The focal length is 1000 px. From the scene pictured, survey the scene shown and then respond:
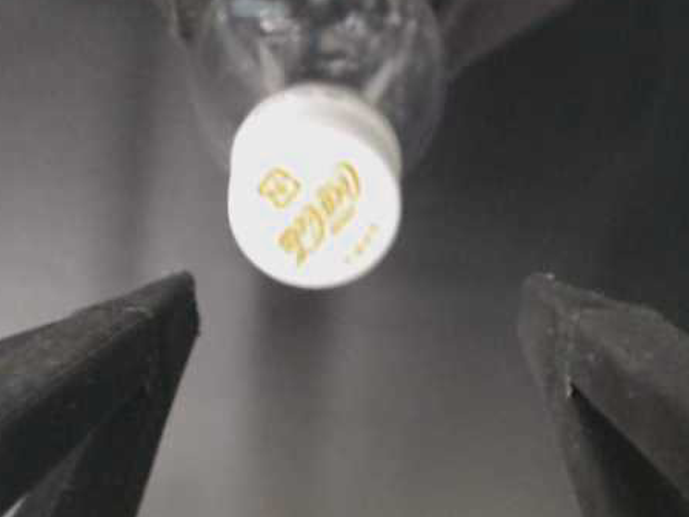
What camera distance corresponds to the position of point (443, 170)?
38.0 centimetres

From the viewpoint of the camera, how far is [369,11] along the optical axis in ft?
0.731

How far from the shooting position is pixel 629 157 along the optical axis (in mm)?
378

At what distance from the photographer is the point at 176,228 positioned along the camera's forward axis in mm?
389

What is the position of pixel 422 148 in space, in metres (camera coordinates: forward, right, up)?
(0.250, 0.019, 0.027)

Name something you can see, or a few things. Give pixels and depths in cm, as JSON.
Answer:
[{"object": "cap", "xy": [317, 206], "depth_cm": 17.4}]

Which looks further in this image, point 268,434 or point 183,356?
point 268,434

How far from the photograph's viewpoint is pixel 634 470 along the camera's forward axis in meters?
0.125

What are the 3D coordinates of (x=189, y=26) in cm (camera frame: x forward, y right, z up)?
(27.2, -4.2, 6.3)

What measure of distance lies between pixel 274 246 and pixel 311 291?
22.4 centimetres

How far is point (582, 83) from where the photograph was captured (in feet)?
1.205

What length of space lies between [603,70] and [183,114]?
6.11 inches

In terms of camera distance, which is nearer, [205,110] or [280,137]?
[280,137]

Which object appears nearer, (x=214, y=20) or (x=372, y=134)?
(x=372, y=134)

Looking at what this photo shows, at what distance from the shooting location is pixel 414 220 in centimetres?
38.8

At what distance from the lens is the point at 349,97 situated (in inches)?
7.26

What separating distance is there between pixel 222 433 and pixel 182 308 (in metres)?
0.287

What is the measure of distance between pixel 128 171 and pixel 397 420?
15.2 centimetres
